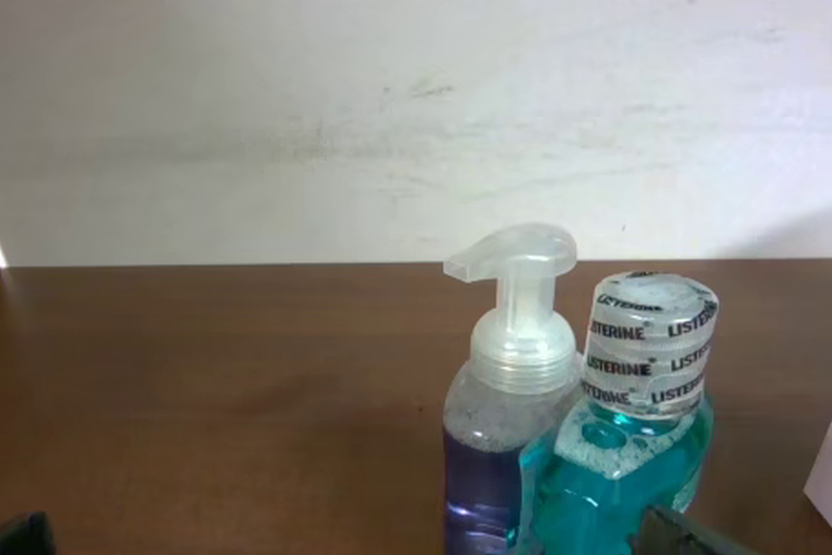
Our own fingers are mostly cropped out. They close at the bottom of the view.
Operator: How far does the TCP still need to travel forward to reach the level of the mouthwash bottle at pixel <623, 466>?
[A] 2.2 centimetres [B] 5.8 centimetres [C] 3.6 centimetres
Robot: [B] 5.8 centimetres
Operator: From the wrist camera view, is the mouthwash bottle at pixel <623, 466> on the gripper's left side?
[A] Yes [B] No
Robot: [B] No
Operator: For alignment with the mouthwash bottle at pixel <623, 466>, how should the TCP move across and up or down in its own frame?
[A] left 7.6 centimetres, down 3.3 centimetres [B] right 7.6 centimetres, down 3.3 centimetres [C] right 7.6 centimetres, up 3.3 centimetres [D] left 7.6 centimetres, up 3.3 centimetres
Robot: [B] right 7.6 centimetres, down 3.3 centimetres
